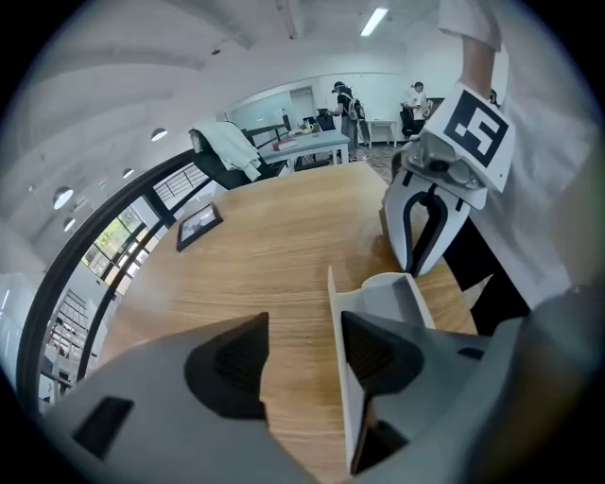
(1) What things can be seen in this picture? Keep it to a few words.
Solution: Wooden table, framed item, white holder, grippers, people, chairs
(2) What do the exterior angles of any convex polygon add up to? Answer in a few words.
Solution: 360 degrees
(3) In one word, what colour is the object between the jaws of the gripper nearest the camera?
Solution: White
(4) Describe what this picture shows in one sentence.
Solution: A fisheye view across a wooden table shows two grippers near a white object, a black-framed item lying on the table, and people and desks in the room behind.
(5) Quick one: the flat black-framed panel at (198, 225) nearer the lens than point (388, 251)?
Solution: No
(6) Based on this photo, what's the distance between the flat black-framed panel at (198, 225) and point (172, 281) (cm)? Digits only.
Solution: 19.4
